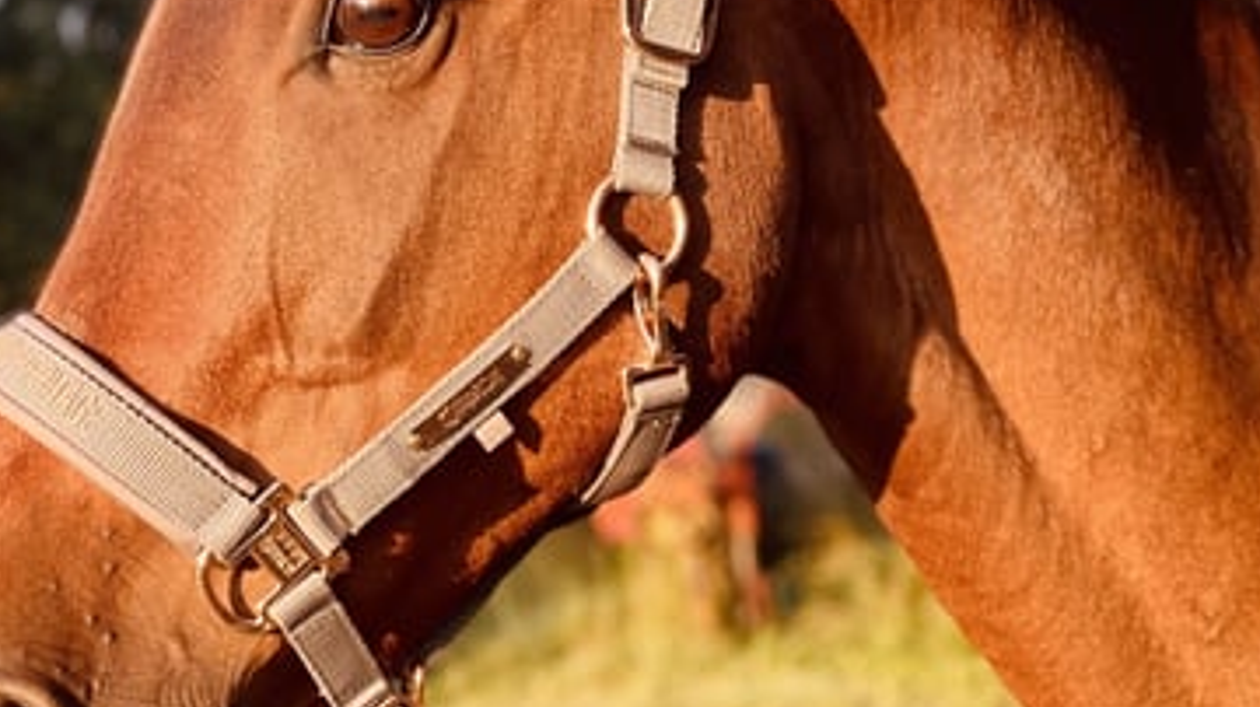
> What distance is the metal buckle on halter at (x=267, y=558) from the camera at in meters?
Maybe 0.877 meters.
